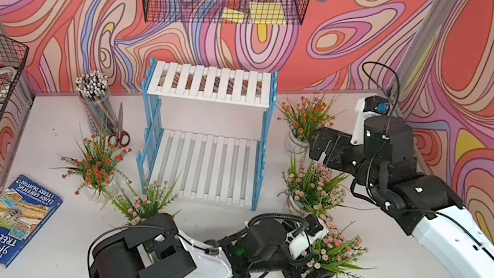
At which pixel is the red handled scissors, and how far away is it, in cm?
(121, 138), 111.1 cm
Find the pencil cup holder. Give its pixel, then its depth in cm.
(91, 86), 98.6 cm
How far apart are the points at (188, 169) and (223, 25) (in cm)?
42.4
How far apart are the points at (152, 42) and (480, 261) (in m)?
0.91
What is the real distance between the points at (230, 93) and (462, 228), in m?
0.49
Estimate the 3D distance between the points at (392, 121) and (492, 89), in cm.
46.6
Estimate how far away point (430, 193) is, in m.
0.53
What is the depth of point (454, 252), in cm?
47.8
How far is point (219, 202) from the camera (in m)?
0.97
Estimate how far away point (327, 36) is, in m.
1.13
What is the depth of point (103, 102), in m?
1.03
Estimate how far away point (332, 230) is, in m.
0.77
